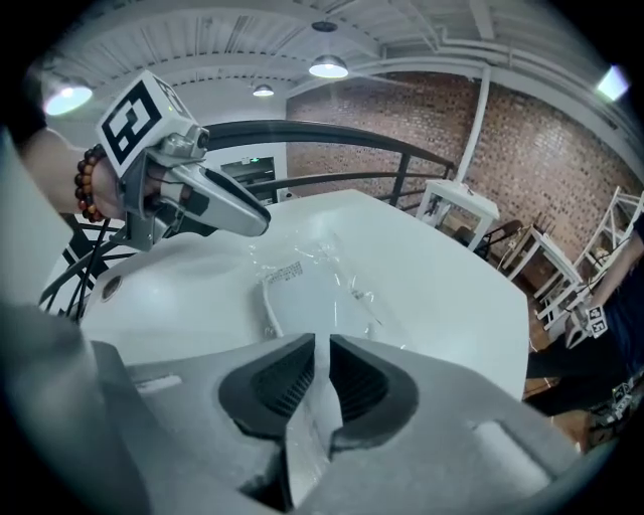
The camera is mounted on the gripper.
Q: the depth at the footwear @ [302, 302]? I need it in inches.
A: 7.1 in from the camera.
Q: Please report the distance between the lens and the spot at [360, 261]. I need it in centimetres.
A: Around 24.3 cm.
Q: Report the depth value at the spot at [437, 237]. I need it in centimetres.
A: Looks like 31.3 cm.
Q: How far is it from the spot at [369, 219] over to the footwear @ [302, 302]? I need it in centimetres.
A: It's about 26.4 cm.
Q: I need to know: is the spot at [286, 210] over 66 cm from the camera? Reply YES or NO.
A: NO
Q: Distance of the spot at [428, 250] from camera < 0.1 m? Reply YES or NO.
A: NO
